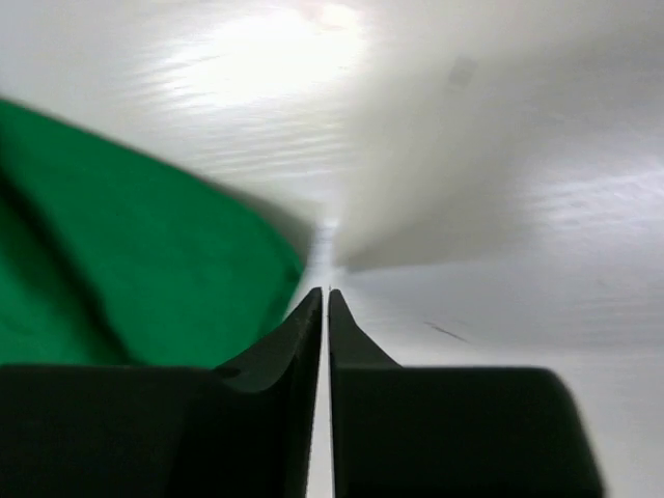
Relative to point (395, 397), how far back does point (160, 173) sit, in mm?
~121 millimeters
So how far away from us is point (608, 168) in this picture, in mm?
~122 millimeters
How far into the scene is point (60, 221), counting from the camera, in mm?
~174 millimeters
Which is further off, point (107, 70) or point (533, 362)?
Point (533, 362)
How far does the camera sit from point (394, 74), in mm?
~120 millimeters
I need the actual distance from point (533, 362) to point (160, 173), not the on-screen one. In mm, please.
~166 millimeters
